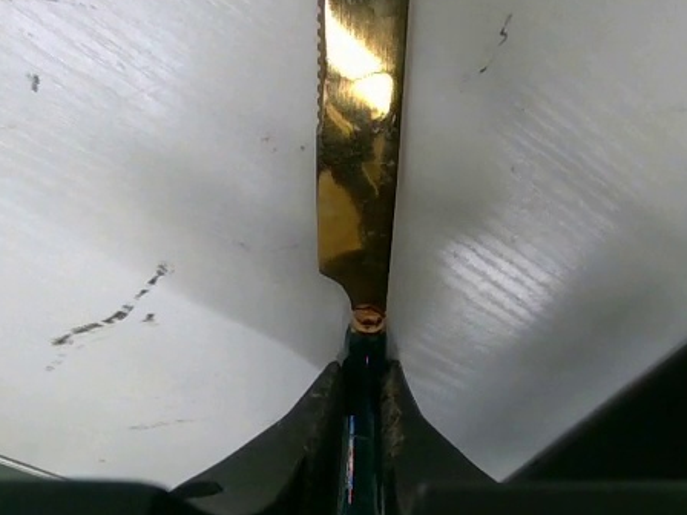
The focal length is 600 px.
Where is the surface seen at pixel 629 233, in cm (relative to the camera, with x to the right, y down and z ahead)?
(6.0, -0.5, 12.3)

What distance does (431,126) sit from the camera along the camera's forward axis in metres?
0.114

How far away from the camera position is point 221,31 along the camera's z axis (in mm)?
108

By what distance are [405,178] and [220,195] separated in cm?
3.8

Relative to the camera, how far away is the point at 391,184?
119 mm

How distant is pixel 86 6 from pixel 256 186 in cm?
4.1

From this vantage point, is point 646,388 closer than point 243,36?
No

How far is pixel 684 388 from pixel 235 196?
0.112 meters

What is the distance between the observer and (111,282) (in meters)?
0.139

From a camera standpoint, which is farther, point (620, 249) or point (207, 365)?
point (207, 365)

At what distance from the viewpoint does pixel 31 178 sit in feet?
0.414

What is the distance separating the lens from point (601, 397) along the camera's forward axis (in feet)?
0.488

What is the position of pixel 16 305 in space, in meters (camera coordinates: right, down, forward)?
(-0.076, 0.011, 0.144)

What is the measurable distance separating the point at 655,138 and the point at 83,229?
0.384 feet

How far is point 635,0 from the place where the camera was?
100 millimetres

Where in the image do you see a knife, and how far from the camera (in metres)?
[362, 129], 0.113 metres

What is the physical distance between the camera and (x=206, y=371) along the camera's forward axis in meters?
0.152

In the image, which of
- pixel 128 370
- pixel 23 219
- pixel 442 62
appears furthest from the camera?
pixel 128 370
